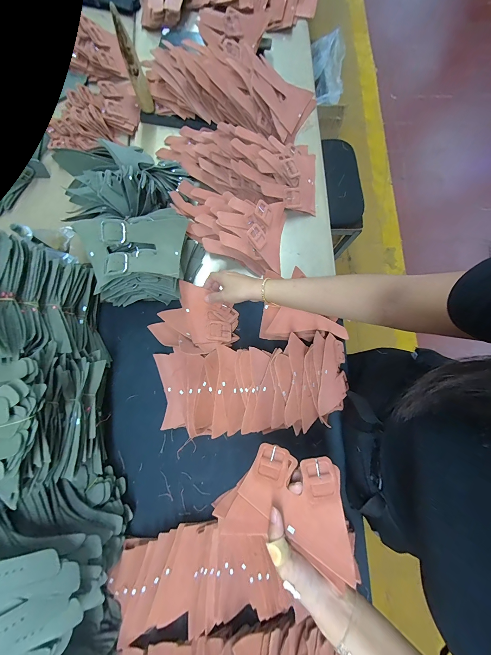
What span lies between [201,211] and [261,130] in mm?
294

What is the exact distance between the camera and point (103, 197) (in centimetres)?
51.6

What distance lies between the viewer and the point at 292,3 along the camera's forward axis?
753mm

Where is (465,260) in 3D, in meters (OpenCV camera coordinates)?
(1.216, -0.374, 1.454)

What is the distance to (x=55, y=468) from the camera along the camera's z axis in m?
0.392

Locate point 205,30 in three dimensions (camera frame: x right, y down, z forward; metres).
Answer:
(-0.104, -0.775, 0.655)

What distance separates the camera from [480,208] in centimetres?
151.4

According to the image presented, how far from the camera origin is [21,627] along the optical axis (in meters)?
0.305

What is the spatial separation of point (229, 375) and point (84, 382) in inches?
9.95

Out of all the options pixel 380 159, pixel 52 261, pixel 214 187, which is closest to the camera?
pixel 52 261

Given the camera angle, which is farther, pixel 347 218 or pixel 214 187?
pixel 347 218

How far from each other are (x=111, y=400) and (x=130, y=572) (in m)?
0.299

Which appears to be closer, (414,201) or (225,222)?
(225,222)

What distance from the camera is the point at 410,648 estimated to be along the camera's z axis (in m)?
0.287

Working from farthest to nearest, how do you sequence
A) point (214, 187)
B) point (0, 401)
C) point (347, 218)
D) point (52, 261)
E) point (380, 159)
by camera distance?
point (380, 159)
point (347, 218)
point (214, 187)
point (52, 261)
point (0, 401)

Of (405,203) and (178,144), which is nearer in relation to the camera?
(178,144)

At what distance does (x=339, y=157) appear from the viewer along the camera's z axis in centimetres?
92.2

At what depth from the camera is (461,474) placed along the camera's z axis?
0.685 feet

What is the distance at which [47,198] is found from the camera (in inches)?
26.20

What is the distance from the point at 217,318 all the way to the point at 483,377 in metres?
0.430

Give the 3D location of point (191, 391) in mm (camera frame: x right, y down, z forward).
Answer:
(-106, 123, 502)

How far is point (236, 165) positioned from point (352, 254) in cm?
103.2

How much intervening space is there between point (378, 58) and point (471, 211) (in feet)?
4.354
